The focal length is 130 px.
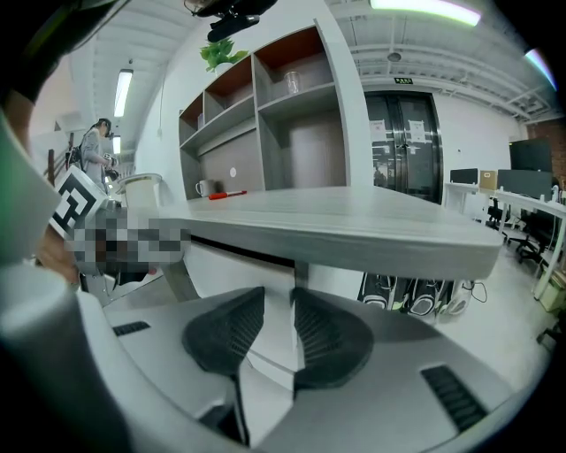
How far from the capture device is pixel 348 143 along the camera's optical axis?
28.0cm

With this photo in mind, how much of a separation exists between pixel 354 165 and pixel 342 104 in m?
0.159

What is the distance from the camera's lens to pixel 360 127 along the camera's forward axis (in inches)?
13.04

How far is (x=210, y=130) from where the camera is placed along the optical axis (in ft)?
1.698

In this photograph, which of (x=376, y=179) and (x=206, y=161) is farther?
(x=376, y=179)

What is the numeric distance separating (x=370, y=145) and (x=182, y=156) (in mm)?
947

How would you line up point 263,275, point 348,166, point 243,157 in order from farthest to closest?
point 243,157, point 348,166, point 263,275

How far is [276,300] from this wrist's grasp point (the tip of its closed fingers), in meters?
0.015

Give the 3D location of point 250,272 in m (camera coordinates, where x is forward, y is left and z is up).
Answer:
(0.114, 0.029, -0.043)

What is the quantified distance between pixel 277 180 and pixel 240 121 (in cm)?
34.5

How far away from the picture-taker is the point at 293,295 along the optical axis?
10.5 centimetres

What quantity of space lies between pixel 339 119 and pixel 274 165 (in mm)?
266

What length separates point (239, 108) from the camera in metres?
0.391

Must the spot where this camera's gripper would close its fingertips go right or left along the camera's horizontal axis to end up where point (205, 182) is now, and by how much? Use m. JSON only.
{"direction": "left", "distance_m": 0.411}

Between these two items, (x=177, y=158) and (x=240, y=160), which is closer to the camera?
(x=240, y=160)

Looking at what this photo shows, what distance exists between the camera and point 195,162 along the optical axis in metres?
0.720

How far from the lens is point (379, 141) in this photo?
2.101 meters

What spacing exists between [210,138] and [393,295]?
1.252 meters

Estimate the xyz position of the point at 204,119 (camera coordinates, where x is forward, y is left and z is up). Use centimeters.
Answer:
(46.4, 35.4, 47.3)

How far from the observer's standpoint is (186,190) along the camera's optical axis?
0.701 meters

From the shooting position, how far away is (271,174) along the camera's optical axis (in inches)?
17.21

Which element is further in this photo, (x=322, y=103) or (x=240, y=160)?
(x=240, y=160)

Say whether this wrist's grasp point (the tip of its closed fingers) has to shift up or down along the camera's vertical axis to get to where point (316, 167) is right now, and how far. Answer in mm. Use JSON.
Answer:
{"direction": "up", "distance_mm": 250}

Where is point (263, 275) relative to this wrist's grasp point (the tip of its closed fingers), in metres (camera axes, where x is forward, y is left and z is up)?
(0.003, 0.009, 0.009)

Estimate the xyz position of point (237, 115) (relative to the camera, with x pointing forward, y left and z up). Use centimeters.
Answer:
(43.9, 18.4, 44.0)

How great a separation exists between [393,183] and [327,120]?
9.410 ft

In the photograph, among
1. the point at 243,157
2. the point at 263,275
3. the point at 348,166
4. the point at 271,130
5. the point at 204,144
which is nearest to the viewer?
the point at 263,275
